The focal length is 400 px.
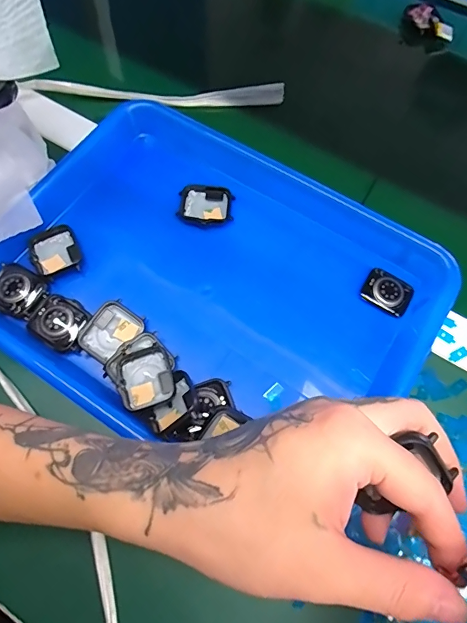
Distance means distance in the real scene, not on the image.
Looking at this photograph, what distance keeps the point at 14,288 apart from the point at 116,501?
0.735 ft

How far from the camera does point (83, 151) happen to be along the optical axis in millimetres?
357

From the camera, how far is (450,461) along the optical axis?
0.599 ft

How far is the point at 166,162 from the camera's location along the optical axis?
38.6cm

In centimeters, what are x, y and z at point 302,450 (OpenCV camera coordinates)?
(2.6, 5.2, 15.2)

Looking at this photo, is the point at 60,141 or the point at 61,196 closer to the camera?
the point at 61,196

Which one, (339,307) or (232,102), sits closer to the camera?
(339,307)

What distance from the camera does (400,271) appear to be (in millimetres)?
328

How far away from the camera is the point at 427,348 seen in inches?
11.39

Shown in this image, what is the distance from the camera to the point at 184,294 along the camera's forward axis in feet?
1.07

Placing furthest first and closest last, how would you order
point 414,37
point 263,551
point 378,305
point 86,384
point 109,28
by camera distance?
point 109,28
point 414,37
point 378,305
point 86,384
point 263,551

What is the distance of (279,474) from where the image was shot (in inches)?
5.90

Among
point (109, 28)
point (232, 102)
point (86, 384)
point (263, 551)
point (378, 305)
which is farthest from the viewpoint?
point (109, 28)

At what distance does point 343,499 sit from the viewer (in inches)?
5.95

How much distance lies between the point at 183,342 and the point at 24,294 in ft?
0.43

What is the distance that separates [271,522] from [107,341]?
0.673 feet

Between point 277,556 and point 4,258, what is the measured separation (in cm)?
30.2

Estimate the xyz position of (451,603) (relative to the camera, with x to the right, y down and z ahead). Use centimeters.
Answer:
(8.1, 10.9, 15.1)

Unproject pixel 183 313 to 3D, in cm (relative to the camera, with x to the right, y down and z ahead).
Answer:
(-4.0, 0.2, 32.3)

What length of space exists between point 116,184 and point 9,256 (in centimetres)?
11.3

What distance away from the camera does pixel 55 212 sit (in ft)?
1.14

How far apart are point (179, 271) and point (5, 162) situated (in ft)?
0.52

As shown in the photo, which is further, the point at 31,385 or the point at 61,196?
the point at 61,196
